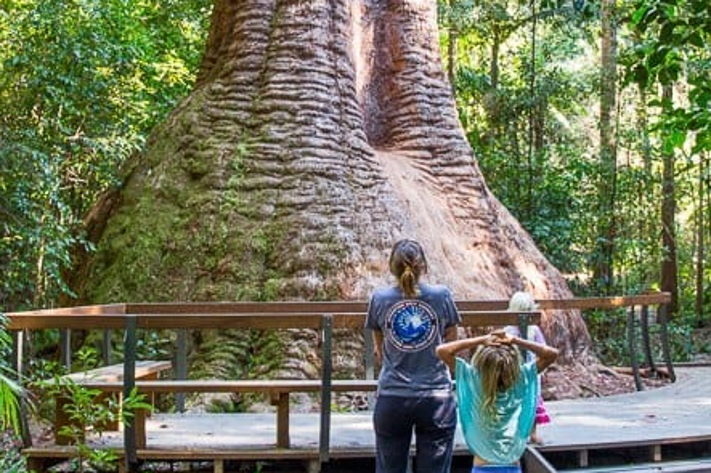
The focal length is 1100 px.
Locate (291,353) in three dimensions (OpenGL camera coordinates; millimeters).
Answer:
(-584, -1063, -9953)

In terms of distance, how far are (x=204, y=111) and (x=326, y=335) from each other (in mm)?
5035

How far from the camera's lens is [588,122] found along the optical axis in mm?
29089

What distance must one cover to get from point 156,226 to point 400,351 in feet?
19.6

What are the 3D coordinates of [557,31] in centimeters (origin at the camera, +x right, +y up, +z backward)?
(388, 395, -2114)

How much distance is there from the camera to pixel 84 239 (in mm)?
10916

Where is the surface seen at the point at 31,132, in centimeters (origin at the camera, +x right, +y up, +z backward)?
(-305, 98, -1017)

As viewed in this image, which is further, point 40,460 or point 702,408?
point 702,408

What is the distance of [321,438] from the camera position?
7446 mm

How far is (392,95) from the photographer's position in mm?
13168

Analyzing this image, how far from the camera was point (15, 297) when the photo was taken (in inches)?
430

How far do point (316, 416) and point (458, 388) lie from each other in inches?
166

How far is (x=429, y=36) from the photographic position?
44.2ft

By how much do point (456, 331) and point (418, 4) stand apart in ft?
22.1

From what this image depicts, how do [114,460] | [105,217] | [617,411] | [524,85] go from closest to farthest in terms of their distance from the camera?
[114,460]
[617,411]
[105,217]
[524,85]

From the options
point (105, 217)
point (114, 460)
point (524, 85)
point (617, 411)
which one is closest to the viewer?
point (114, 460)

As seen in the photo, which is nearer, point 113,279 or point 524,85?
point 113,279

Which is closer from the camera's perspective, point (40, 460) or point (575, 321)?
point (40, 460)

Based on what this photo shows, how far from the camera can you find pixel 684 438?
8546mm

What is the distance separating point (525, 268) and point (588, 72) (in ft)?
45.8

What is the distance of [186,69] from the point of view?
16.4m

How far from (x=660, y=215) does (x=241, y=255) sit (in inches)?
610

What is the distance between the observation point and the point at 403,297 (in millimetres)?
5586
